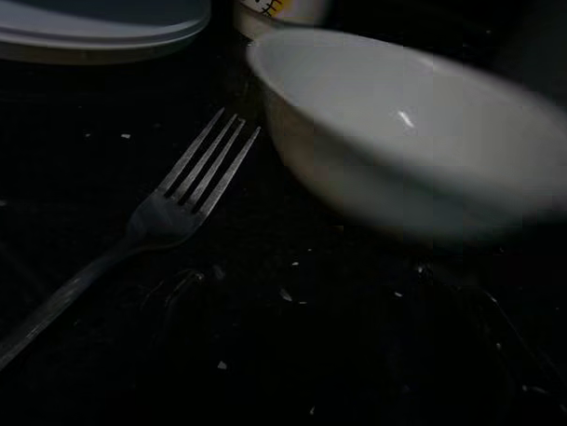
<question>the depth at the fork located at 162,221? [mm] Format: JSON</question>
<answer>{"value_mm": 140}</answer>
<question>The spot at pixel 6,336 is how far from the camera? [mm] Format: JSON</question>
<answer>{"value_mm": 99}</answer>
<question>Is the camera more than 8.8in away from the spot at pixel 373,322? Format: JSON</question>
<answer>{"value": false}</answer>
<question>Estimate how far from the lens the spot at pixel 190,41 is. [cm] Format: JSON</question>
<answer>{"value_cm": 24.5}</answer>
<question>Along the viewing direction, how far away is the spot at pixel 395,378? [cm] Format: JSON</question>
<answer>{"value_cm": 10.1}</answer>
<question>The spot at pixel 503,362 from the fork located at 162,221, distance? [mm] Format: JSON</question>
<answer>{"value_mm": 114}</answer>
